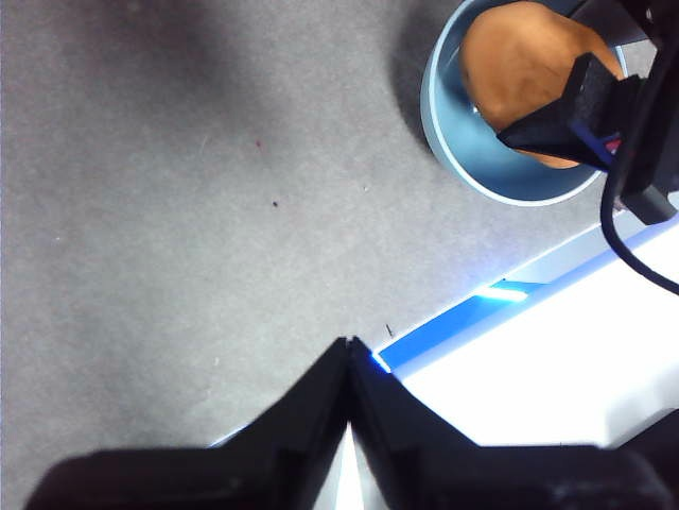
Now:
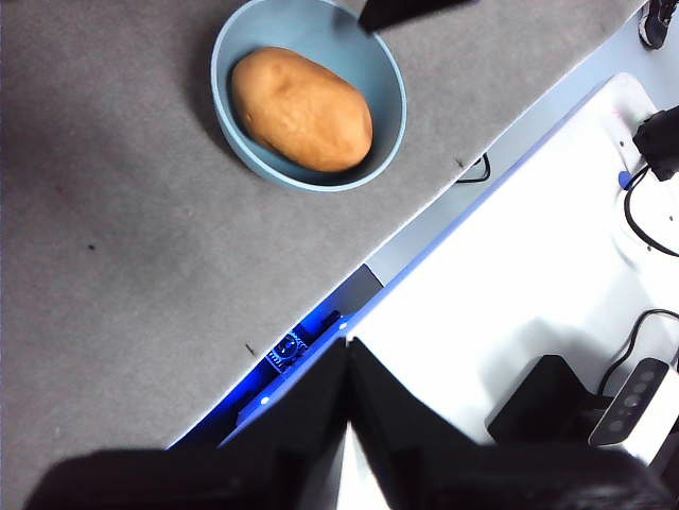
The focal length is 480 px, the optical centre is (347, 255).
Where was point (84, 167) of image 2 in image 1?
[283, 125]
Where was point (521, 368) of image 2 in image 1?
[649, 414]
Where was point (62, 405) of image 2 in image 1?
[225, 339]
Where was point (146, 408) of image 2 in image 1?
[291, 359]
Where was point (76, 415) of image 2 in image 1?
[235, 351]
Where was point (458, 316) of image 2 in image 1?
[600, 347]
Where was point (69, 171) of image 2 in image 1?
[270, 127]
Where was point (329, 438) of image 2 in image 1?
on the gripper
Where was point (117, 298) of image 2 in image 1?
[287, 255]
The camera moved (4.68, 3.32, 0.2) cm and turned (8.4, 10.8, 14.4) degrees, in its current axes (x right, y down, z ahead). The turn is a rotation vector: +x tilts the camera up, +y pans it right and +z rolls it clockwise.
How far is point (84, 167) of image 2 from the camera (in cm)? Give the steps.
Same point in image 1: (283, 125)
Lens distortion: small
Without the rotation = (283, 125) rotated by (-8.4, -10.8, -14.4) degrees = (168, 225)
Parallax in x = 168 - 84 = 84 px
Pixels from centre = 168 - 347 = -179 px
Depth = (focal length * move right - pixels from centre * move ahead) / parallax = (480 * 4.68 - (-179) * 0.2) / 84 = (2246.4 - (-35.8)) / 84 = 2282.2 / 84 = 27.2 cm
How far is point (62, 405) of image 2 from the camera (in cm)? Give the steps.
Same point in image 1: (225, 339)
Lens distortion: small
Without the rotation = (225, 339) rotated by (-8.4, -10.8, -14.4) degrees = (153, 465)
Parallax in x = 153 - 62 = 91 px
Pixels from centre = 153 - 347 = -194 px
Depth = (focal length * move right - pixels from centre * move ahead) / parallax = (480 * 4.68 - (-194) * 0.2) / 91 = (2246.4 - (-38.8)) / 91 = 2285.2 / 91 = 25.1 cm
